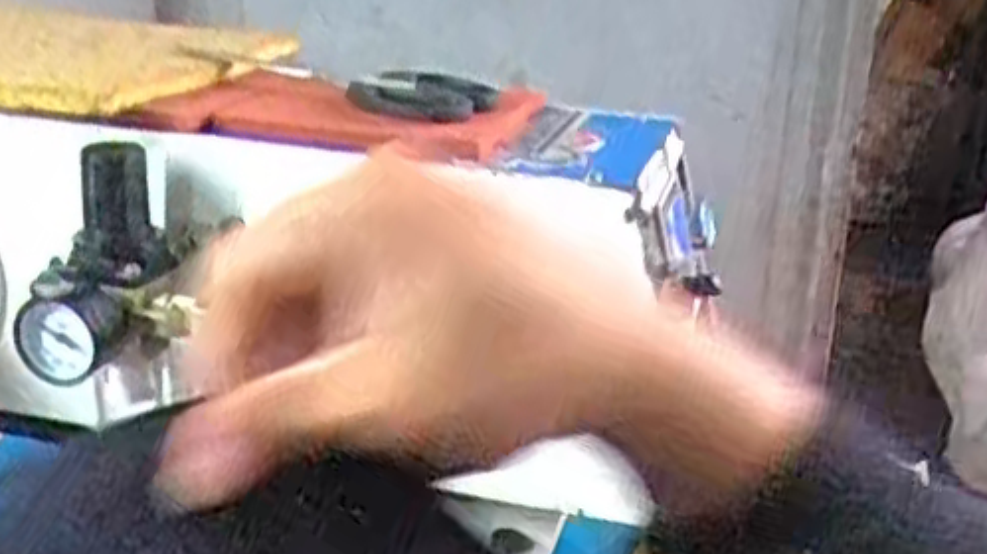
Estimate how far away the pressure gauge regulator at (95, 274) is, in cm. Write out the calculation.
Edges: (143, 147), (49, 383)
True span ≈ 11.4 cm
Span in the image = √((143 - 49)² + (383 - 147)²) = 254 px
Focal length ≈ 1200 px
Distance = focal length × true span / span in the image = 1200 × 11.4 / 254 = 53.9 cm
